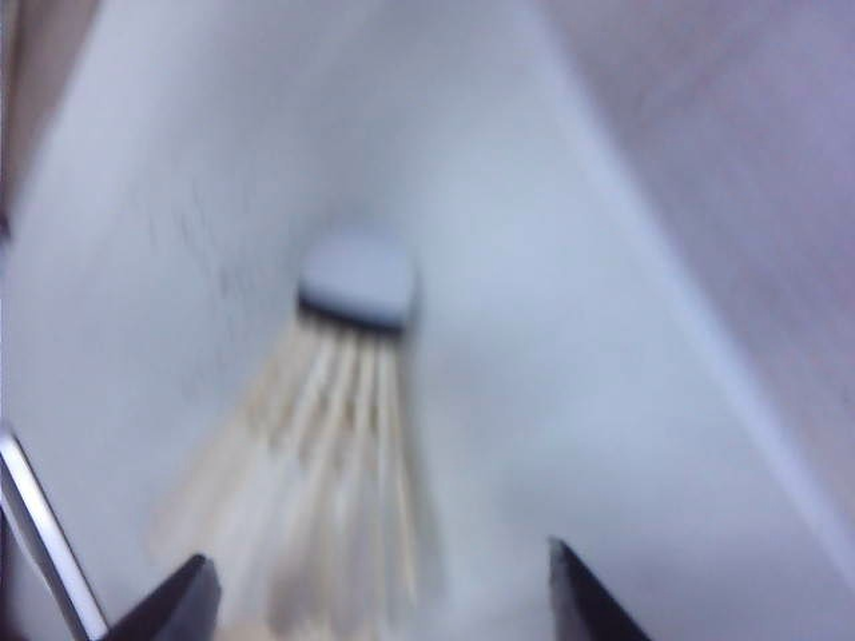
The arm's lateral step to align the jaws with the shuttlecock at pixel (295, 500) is 36 mm left.
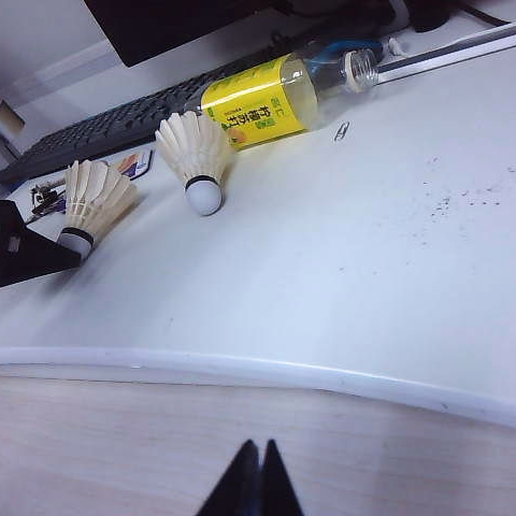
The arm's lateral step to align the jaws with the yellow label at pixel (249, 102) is 50 mm left.
